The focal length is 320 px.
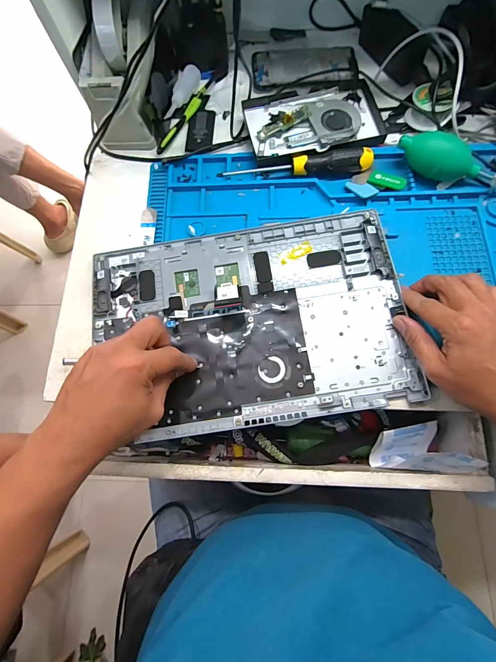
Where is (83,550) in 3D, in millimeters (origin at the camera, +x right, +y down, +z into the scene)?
(-513, 685, 998)

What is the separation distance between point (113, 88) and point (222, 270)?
0.829 ft

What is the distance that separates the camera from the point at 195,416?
352mm

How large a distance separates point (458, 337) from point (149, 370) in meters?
0.280

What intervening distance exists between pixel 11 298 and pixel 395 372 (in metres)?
1.438

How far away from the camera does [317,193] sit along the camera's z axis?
425mm

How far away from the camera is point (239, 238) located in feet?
1.313

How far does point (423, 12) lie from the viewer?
0.497 m

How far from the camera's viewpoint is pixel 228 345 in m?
0.368

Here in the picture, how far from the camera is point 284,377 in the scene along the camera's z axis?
356mm

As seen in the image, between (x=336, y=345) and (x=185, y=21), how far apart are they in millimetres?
491

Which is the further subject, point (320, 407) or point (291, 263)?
point (291, 263)

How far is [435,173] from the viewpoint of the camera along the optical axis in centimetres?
40.2

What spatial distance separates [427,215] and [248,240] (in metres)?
0.232

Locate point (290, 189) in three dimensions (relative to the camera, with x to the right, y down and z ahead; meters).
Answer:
(0.057, -0.191, 0.430)

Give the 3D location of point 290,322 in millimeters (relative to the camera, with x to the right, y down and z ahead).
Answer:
(49, -10, 371)

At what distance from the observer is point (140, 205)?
0.433m

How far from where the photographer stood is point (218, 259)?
15.57 inches

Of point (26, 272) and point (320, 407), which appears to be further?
point (26, 272)

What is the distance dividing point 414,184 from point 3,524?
55.0 centimetres

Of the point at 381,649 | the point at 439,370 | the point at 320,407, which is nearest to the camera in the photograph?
the point at 381,649

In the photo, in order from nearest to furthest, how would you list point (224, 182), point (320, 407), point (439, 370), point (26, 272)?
1. point (439, 370)
2. point (320, 407)
3. point (224, 182)
4. point (26, 272)

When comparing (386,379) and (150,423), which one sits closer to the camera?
(150,423)
